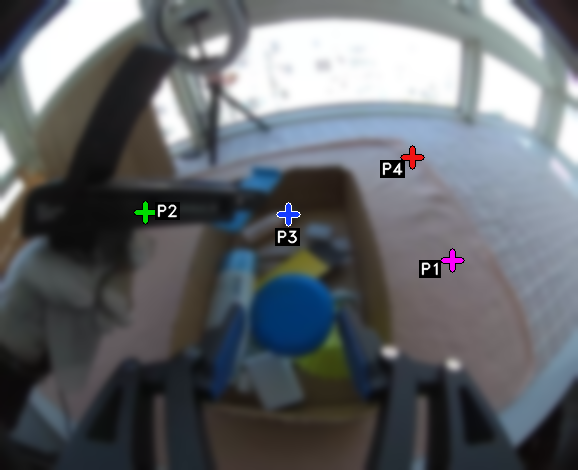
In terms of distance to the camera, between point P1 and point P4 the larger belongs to point P4.
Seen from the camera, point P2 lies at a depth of eighty-three millimetres.
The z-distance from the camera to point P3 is two hundred eighty-four millimetres.
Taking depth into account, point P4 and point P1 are two hundred thirty-seven millimetres apart.
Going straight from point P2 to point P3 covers two hundred twelve millimetres.
